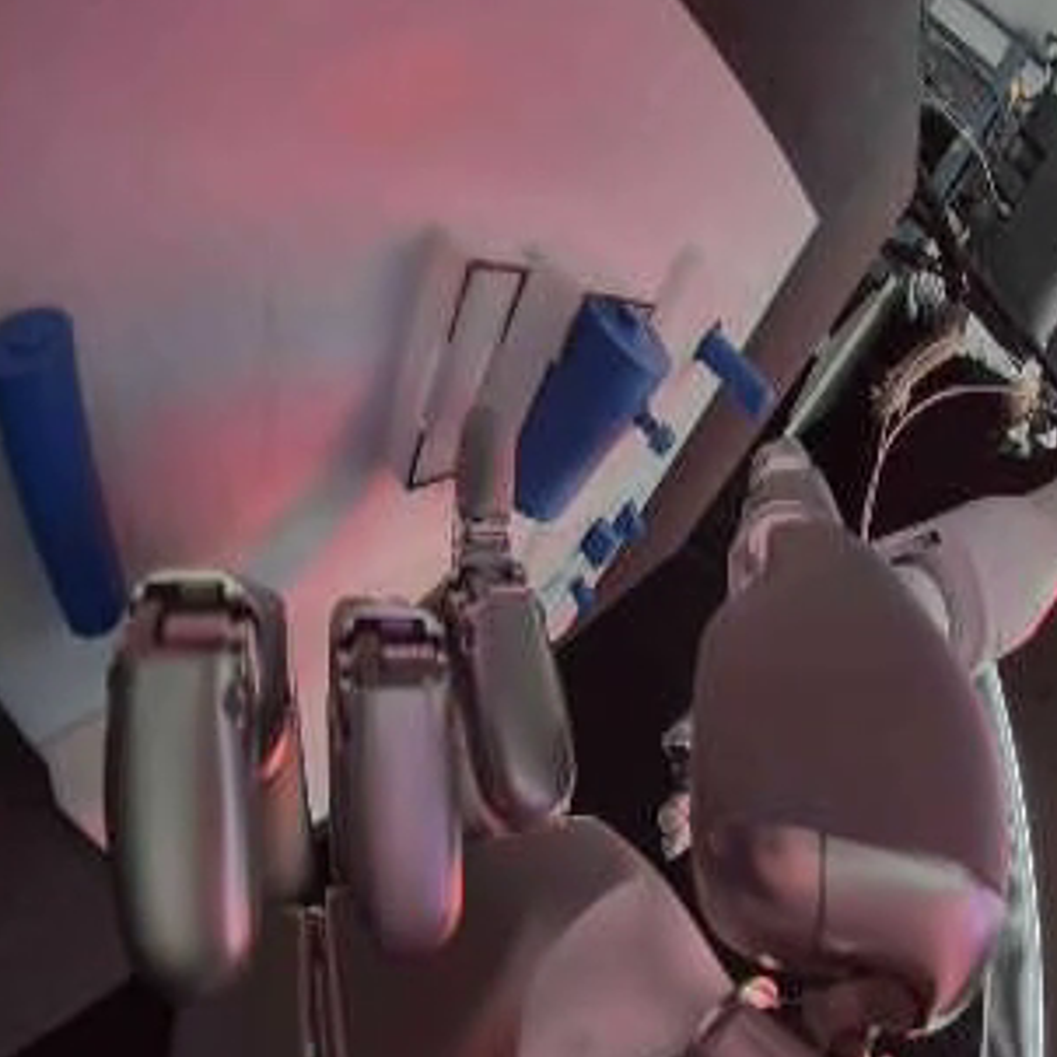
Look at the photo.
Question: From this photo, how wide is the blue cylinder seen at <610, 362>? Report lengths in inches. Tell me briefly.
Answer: The estimated width of the blue cylinder seen at <610, 362> is 1.0 in.

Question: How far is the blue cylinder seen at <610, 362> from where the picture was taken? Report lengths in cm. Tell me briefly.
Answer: From the lens, the blue cylinder seen at <610, 362> is about 12.0 cm away.

